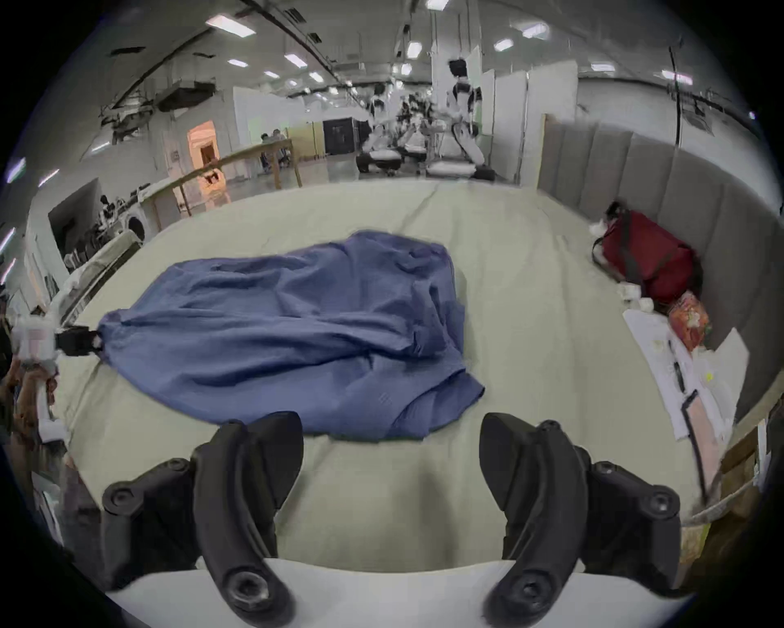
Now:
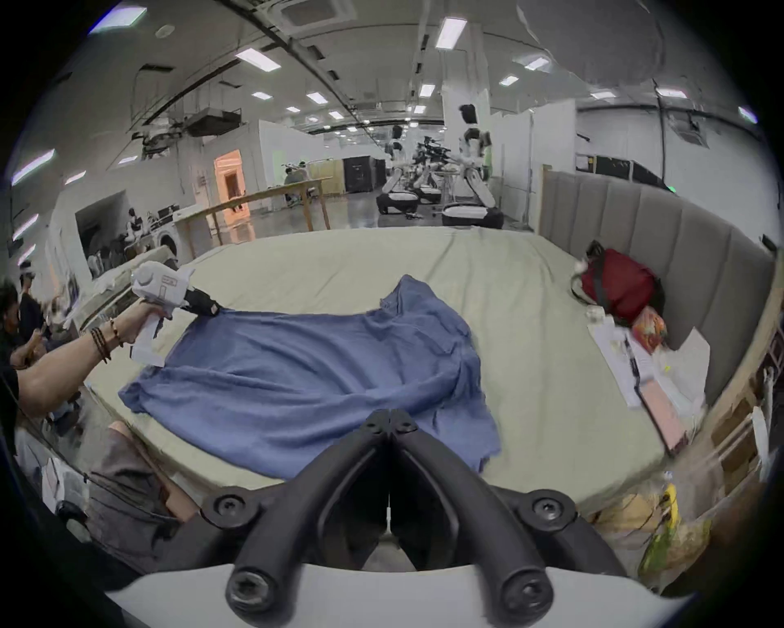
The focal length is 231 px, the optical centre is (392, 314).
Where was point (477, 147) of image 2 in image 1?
[466, 102]
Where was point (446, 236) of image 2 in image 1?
[428, 186]
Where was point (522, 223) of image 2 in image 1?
[513, 184]
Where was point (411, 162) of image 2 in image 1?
[394, 119]
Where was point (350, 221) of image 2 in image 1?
[330, 181]
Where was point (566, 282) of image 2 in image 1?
[585, 248]
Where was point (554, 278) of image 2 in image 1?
[568, 242]
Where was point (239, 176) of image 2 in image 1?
[214, 147]
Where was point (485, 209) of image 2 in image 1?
[474, 166]
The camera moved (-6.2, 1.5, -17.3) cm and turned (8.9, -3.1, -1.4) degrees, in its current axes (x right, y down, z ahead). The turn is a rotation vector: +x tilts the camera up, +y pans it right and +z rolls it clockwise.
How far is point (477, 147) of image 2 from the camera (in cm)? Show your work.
In image 1: (466, 102)
Lens distortion: too large to triangulate
Depth ≈ 184.4 cm
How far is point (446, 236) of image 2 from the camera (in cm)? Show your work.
In image 1: (428, 186)
Lens distortion: too large to triangulate
Depth ≈ 93.5 cm
